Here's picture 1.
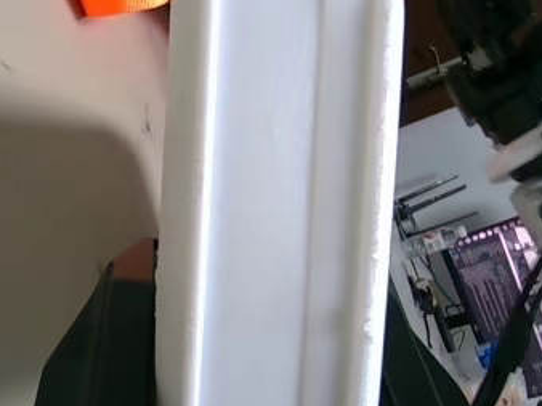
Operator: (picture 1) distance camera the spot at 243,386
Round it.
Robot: 8cm
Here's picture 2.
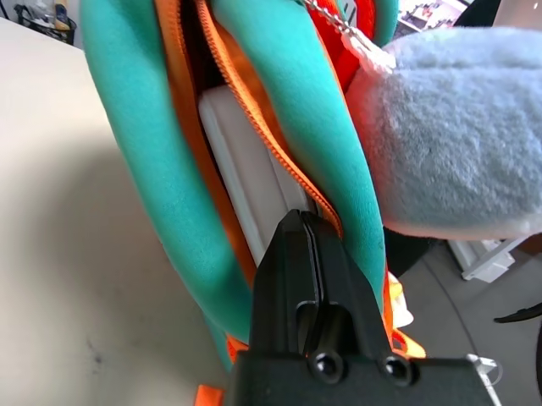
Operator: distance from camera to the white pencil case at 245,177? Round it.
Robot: 12cm
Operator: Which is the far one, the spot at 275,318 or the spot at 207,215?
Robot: the spot at 207,215
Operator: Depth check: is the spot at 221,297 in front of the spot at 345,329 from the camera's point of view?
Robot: no
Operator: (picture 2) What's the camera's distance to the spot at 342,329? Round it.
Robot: 8cm
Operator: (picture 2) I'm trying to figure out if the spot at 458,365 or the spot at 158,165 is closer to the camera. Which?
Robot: the spot at 458,365
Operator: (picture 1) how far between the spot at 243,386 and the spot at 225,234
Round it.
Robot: 2cm
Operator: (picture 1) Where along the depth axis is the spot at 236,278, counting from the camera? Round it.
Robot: 8cm
